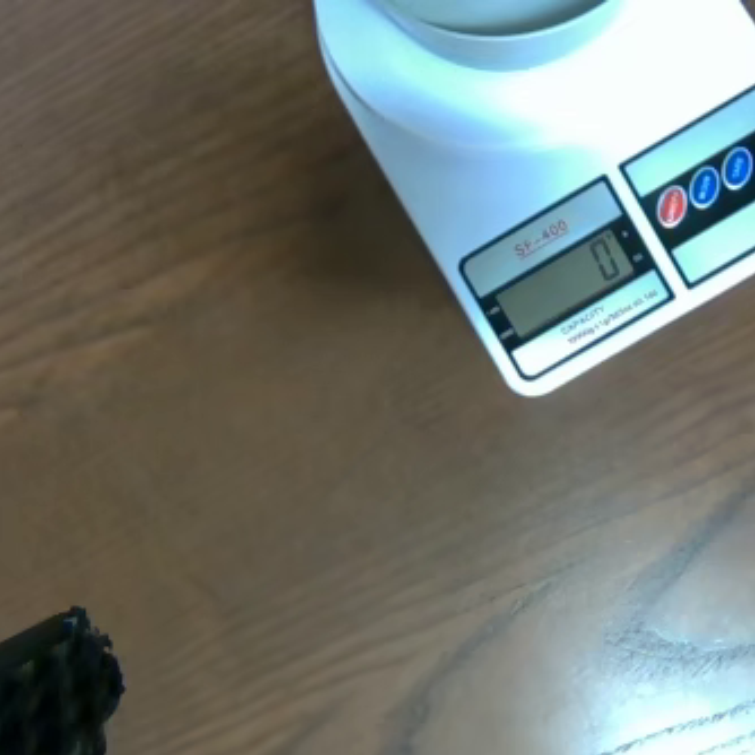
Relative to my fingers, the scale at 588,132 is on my right.
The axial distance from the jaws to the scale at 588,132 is 9.0 in.
